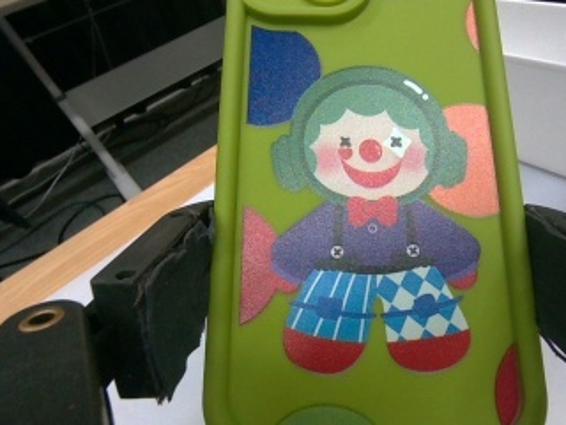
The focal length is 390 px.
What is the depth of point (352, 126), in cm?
9.2
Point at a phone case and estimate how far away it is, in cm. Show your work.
Position in the image: (374, 326)
Edge pixels: (216, 212), (522, 212)
Size in pixels = 522 − 216 = 306 px
True size ≈ 6.9 cm
Distance = focal length × true size ÷ size in pixels = 390 × 6.9 ÷ 306 = 8.8 cm
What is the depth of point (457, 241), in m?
0.086
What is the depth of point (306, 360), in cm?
8.0
